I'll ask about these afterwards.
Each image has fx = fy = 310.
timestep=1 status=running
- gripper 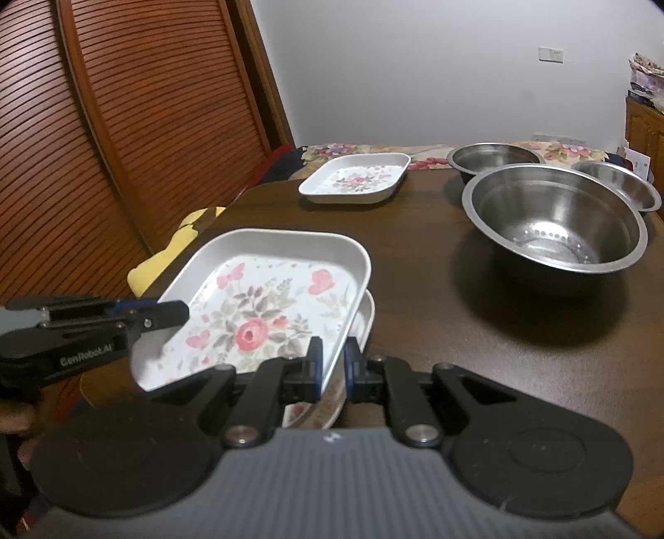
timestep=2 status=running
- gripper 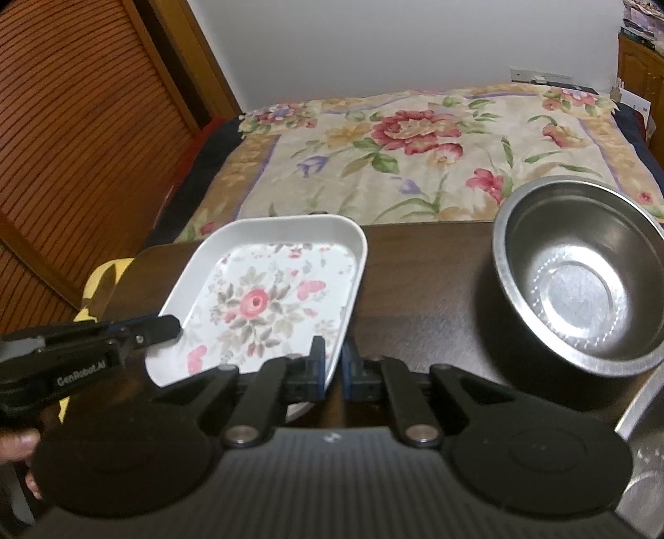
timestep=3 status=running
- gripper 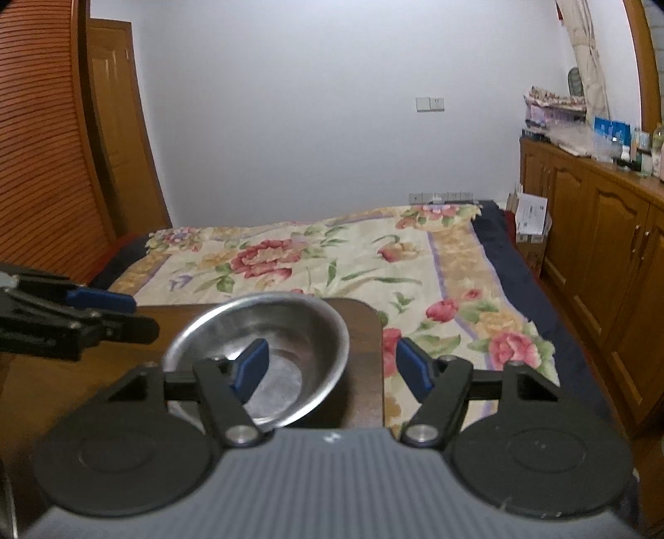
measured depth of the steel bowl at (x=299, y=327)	23 cm
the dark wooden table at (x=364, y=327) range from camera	25 cm
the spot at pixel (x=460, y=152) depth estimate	169 cm
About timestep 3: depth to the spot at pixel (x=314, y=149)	181 cm
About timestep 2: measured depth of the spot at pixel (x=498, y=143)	66 cm
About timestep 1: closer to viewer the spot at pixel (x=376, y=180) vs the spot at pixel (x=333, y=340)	the spot at pixel (x=333, y=340)
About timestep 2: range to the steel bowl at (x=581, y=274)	15 cm
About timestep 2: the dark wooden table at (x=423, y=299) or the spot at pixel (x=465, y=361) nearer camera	the spot at pixel (x=465, y=361)
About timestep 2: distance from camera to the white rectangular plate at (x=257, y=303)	19 cm
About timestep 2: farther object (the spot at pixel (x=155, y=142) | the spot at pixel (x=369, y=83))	the spot at pixel (x=369, y=83)
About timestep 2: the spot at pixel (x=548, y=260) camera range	16 cm
